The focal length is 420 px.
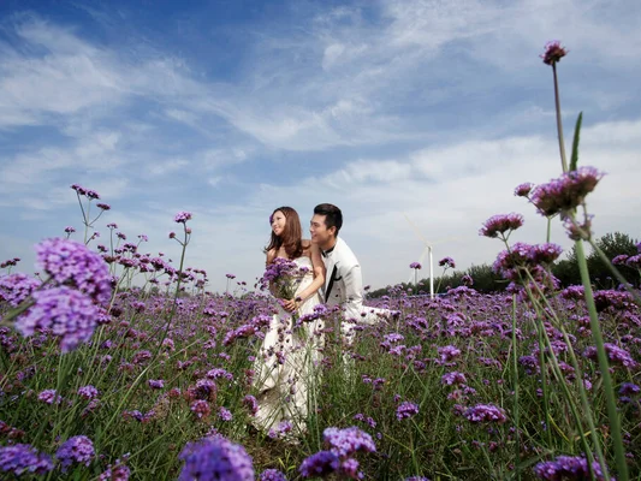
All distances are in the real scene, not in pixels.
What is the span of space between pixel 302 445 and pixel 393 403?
2.91ft

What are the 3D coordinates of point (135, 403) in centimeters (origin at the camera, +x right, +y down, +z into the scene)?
(-135, 119, 306)

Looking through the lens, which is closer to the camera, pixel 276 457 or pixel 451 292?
pixel 276 457

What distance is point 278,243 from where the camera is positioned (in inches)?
248

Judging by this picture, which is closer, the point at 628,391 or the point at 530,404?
the point at 628,391

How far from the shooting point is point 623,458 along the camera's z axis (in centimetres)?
107

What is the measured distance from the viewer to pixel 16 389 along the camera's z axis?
2.76 meters

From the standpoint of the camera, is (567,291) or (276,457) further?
(276,457)

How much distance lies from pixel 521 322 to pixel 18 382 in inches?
231

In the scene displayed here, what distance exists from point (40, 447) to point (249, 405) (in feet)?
3.99

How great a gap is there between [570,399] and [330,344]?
3449 mm

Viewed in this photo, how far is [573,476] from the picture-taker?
1426 mm

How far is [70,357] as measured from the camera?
7.67 ft

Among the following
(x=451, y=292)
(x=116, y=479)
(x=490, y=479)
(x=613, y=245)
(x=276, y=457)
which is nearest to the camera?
(x=116, y=479)

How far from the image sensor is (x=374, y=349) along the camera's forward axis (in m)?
5.23

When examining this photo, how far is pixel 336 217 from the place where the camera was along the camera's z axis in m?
6.73

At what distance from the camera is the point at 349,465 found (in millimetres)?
1317

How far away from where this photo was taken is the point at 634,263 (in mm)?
3839

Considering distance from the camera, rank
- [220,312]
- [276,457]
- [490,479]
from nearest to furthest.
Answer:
[490,479] < [276,457] < [220,312]

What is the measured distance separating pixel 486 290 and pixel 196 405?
49.3 feet

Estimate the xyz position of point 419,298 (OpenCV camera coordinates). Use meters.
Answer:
(1.71, 1.01, 7.19)

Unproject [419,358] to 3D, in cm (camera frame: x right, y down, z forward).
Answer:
(102, 122, 428)

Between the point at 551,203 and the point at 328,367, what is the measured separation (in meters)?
3.34
